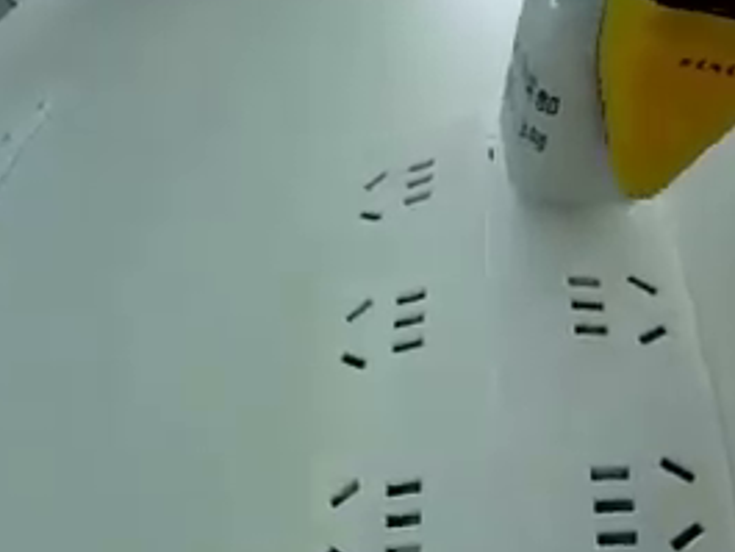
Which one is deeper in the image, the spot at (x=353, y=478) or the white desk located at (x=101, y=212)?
the white desk located at (x=101, y=212)
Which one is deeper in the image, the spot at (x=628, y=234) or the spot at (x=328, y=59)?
the spot at (x=328, y=59)
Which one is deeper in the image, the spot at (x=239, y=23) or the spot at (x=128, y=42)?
the spot at (x=128, y=42)
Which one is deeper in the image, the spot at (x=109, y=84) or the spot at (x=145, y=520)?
the spot at (x=109, y=84)
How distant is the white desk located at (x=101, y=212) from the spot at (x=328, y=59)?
roughly 0.129 metres
